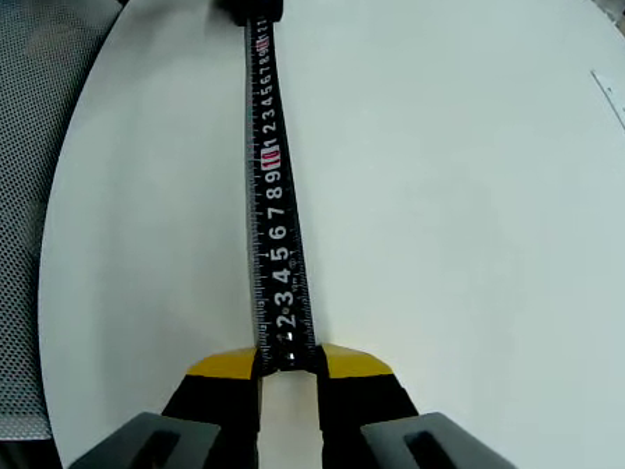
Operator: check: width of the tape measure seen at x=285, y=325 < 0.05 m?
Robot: Yep.
